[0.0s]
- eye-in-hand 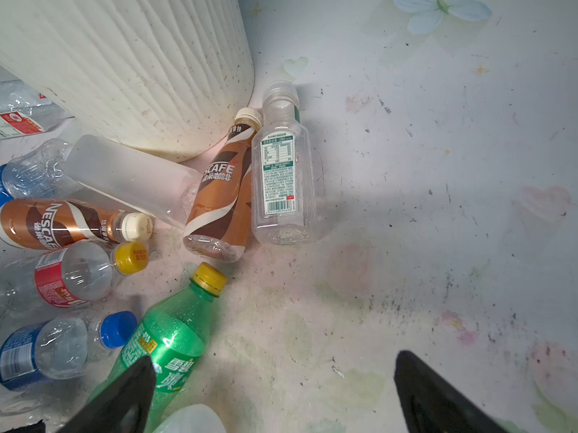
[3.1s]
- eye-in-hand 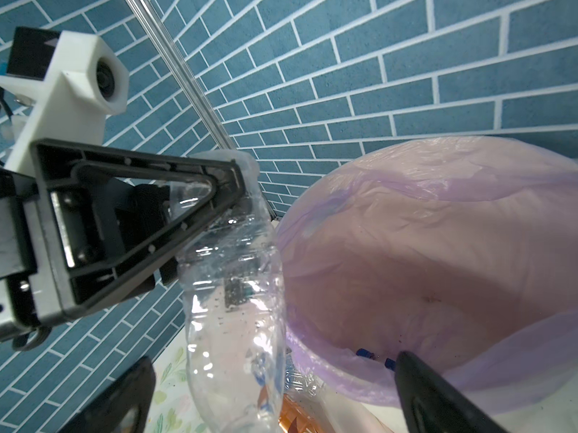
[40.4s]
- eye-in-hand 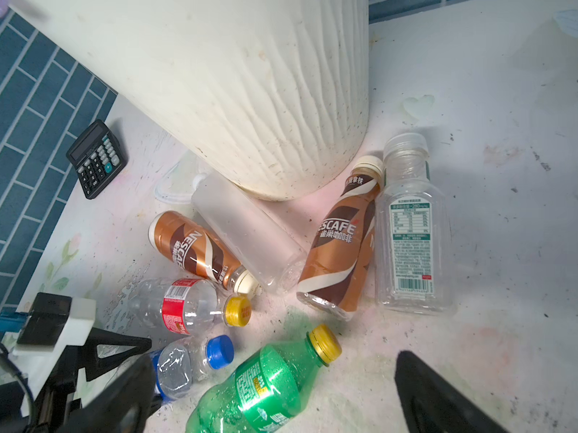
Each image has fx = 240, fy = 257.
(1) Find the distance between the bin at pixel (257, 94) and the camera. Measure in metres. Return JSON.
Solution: {"estimate_m": 0.179}
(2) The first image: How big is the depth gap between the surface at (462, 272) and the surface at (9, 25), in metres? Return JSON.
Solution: {"estimate_m": 0.073}
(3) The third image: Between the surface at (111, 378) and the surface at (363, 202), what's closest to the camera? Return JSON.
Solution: {"estimate": "surface at (363, 202)"}
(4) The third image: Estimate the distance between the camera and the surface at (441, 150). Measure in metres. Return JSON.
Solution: {"estimate_m": 0.290}
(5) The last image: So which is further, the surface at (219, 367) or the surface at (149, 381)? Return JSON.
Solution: {"estimate": "surface at (219, 367)"}
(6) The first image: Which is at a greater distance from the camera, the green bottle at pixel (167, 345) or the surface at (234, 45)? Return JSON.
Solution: {"estimate": "surface at (234, 45)"}
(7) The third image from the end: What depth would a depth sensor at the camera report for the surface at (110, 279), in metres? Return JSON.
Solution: {"estimate_m": 0.246}
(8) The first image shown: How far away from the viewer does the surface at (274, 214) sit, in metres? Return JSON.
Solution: {"estimate_m": 0.203}
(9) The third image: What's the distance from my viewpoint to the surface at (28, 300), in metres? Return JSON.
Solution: {"estimate_m": 0.480}
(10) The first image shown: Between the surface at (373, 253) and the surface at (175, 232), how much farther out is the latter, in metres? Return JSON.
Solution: {"estimate_m": 0.042}
